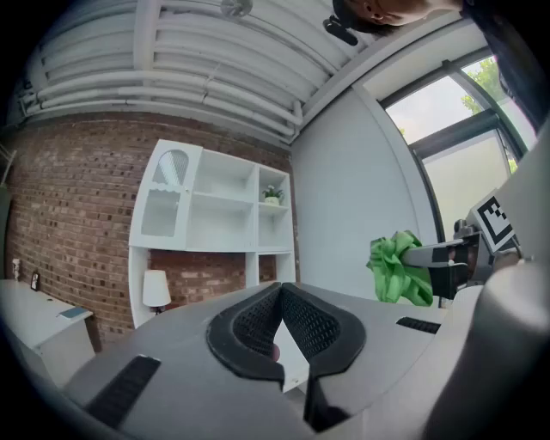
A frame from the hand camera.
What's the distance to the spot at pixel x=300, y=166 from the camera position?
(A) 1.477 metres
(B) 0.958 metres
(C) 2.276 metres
A
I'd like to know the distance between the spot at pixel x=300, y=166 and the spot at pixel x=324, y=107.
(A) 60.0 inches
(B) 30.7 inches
B
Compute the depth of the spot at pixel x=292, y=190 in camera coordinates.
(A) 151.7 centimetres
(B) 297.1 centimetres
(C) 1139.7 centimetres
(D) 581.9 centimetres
A
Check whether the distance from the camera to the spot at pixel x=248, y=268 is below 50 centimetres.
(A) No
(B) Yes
A
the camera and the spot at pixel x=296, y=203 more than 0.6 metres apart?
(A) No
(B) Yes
B
